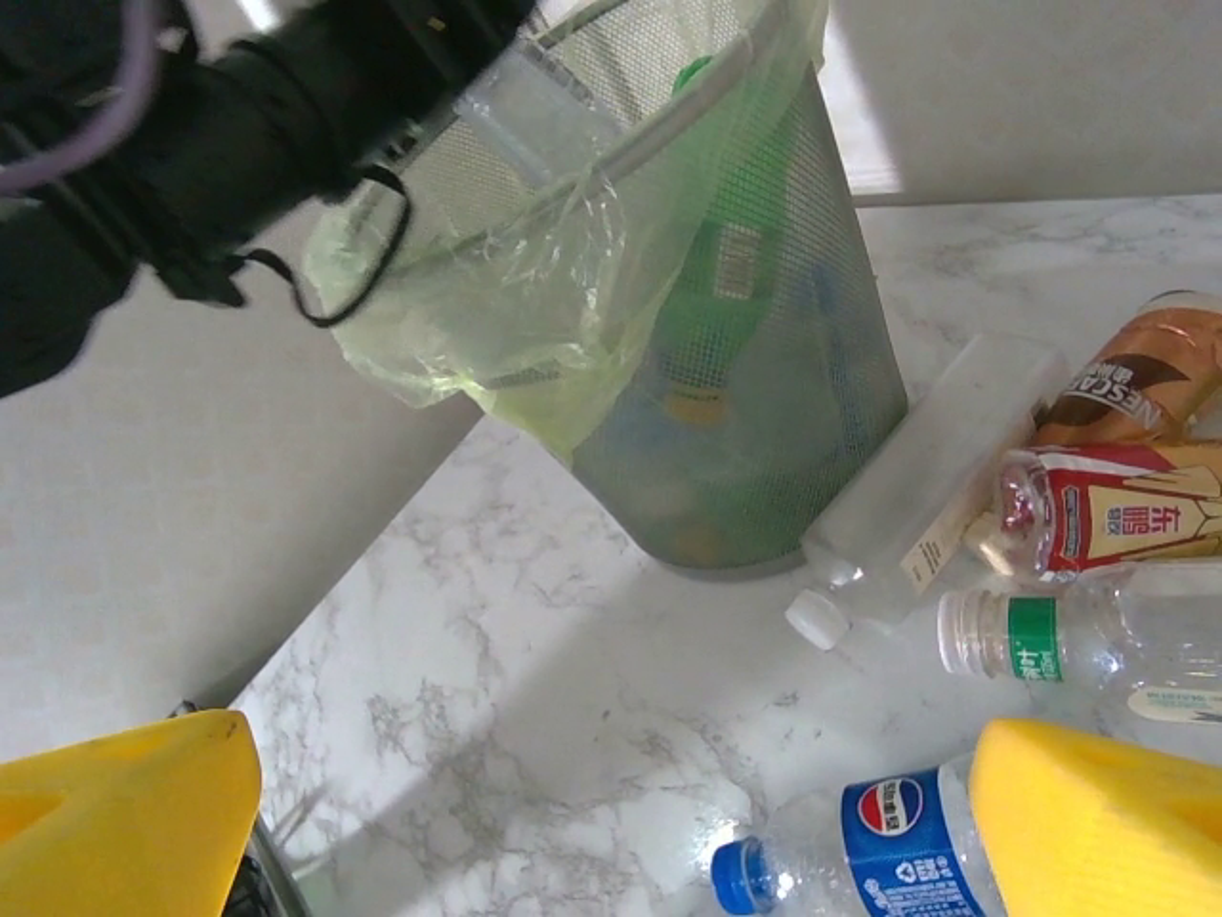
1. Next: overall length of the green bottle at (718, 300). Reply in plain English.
The physical length of the green bottle at (718, 300) comes to roughly 13.2 cm.
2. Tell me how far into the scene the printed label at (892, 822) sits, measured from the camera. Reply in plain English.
From the lens, the printed label at (892, 822) is about 29.2 cm away.
